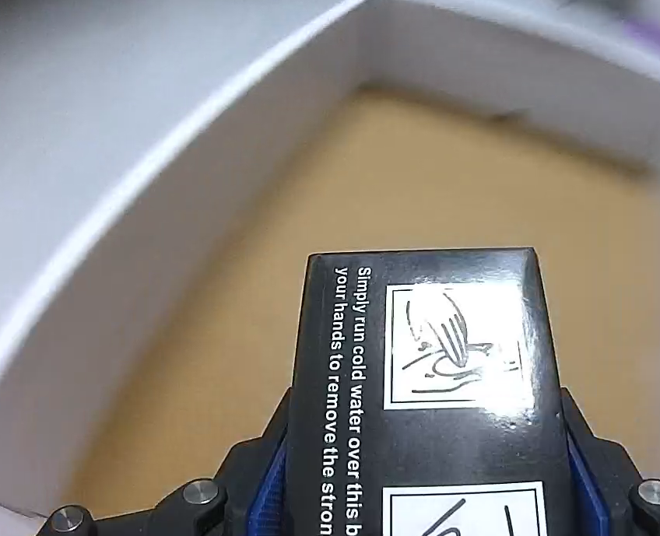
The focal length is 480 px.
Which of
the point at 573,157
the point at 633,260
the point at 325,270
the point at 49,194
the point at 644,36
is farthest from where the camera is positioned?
the point at 644,36

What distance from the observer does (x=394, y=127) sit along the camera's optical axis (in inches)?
15.75

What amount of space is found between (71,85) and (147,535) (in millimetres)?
2173

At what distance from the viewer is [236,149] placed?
29.2 centimetres

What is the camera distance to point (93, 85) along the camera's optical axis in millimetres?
1721

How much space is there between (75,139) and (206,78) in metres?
0.535

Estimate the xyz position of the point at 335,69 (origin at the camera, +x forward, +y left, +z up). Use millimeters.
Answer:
(360, 0, 157)

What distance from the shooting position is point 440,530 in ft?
0.253

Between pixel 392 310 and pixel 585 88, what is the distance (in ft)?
1.086

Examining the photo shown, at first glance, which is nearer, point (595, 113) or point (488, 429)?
point (488, 429)

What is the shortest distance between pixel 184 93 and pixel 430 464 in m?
1.772

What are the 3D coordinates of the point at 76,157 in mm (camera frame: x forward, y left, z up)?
(1465, 891, 373)

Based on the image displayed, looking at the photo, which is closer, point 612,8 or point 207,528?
point 207,528

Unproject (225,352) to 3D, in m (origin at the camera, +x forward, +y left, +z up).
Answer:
(0.277, 0.063, -0.049)

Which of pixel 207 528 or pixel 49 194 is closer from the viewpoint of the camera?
pixel 207 528

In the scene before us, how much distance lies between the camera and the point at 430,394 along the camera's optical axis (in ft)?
0.309

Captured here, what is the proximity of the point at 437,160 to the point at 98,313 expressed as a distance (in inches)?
10.83

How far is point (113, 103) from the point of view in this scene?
1.632 meters

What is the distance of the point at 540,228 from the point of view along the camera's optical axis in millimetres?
326

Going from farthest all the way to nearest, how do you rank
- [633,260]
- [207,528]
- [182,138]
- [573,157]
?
1. [573,157]
2. [633,260]
3. [182,138]
4. [207,528]

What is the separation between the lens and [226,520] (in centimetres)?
7.7

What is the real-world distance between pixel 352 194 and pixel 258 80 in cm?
11.2

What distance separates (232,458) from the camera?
0.093 meters
